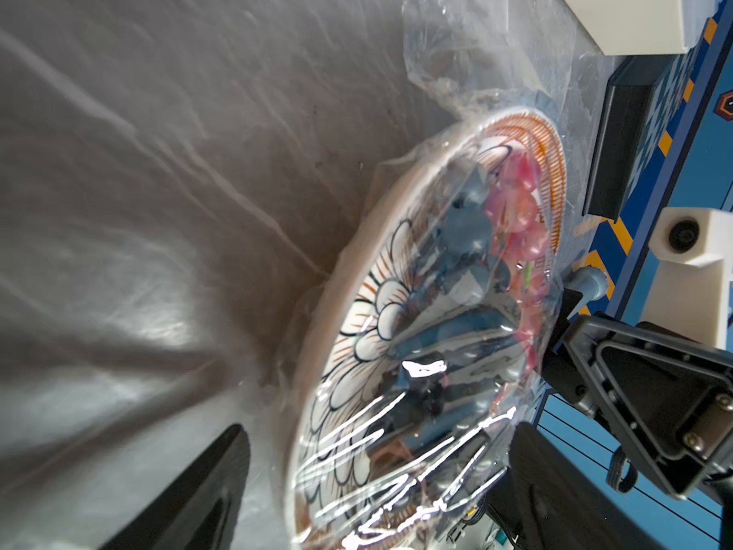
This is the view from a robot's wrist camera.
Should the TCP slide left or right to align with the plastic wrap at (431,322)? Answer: From what I can see, right.
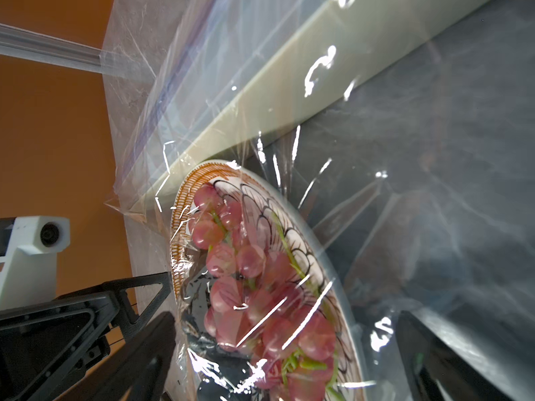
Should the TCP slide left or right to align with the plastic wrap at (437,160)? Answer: From what I can see, right.
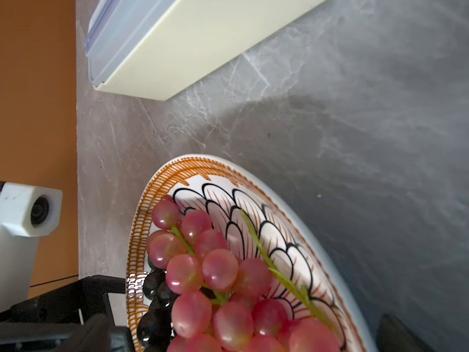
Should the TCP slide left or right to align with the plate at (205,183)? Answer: From what I can see, left.
